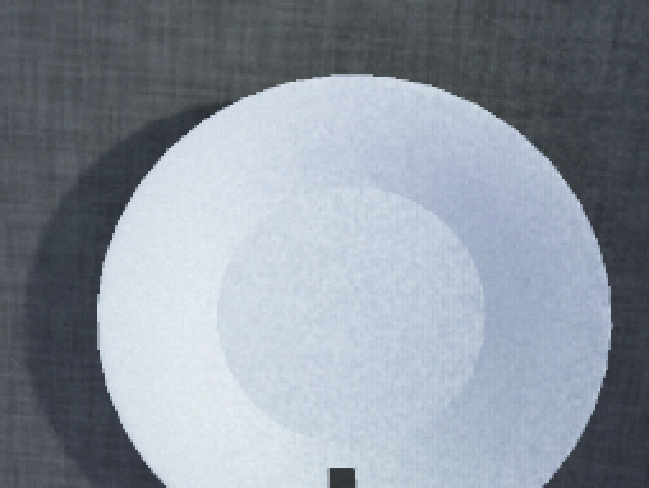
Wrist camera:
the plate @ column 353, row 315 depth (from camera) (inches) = 10.0
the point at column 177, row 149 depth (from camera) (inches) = 8.9
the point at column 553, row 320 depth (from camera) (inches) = 9.5
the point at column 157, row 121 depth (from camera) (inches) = 9.7
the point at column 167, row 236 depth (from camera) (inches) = 9.4
